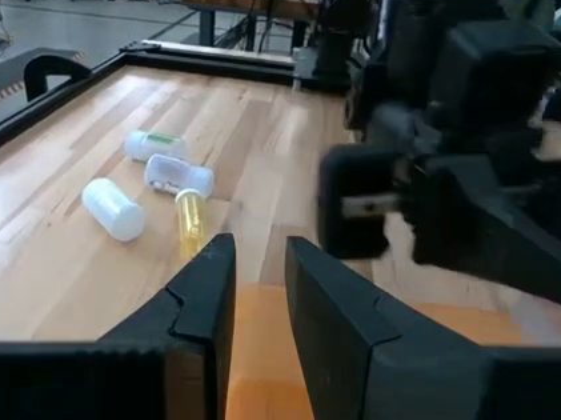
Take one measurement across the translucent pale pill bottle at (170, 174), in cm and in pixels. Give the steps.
Actual size ≈ 7.3 cm
Endpoints: (145, 168), (212, 186)
Size in pixels = √((212 − 145)² + (186 − 168)²) = 69 px
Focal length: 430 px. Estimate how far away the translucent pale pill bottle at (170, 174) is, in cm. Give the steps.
Distance = focal length × actual size ÷ size in pixels = 430 × 7.3 ÷ 69 = 45.5 cm
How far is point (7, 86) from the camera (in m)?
3.536
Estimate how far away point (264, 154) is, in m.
0.539
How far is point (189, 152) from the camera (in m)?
0.532
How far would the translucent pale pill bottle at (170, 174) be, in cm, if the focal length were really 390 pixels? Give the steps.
Distance = focal length × actual size ÷ size in pixels = 390 × 7.3 ÷ 69 = 41.3 cm
